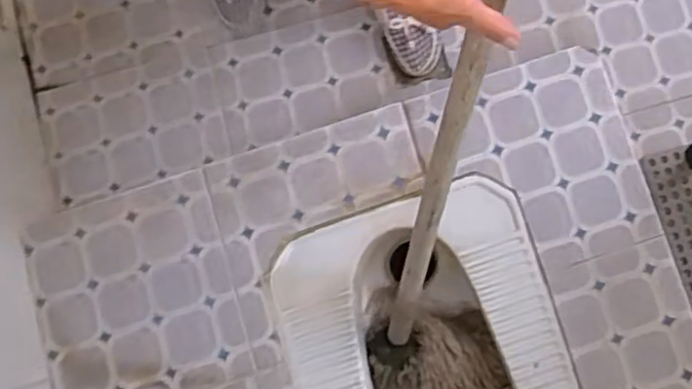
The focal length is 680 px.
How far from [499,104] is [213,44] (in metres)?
0.503

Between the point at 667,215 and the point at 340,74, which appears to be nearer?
the point at 667,215

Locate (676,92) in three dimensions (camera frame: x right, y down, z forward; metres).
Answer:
(0.541, -0.164, 1.023)

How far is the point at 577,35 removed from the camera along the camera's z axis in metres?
1.050

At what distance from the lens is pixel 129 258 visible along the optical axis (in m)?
1.074

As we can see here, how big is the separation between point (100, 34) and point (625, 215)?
900 millimetres

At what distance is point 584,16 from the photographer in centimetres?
105.2

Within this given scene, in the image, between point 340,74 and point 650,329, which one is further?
point 340,74

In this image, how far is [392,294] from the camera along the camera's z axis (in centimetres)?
107.3

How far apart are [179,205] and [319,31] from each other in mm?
350

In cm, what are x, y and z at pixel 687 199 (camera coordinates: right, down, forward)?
(54.1, 1.2, 100.0)

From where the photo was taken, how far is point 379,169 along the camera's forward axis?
996 millimetres

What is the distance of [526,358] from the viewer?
955mm

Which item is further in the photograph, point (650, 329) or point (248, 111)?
point (248, 111)

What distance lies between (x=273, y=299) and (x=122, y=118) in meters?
0.410

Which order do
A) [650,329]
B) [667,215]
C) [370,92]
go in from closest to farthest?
[650,329], [667,215], [370,92]

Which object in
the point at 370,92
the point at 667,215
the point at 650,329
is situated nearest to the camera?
the point at 650,329

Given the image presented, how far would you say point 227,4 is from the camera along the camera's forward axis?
1.117 m

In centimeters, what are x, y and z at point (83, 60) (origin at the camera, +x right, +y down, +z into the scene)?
(-41.6, -22.9, 122.3)

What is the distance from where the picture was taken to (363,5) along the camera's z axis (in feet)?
3.712

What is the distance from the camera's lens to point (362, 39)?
3.705 ft

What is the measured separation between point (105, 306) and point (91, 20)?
0.476m

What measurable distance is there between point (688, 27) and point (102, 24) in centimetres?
98.2
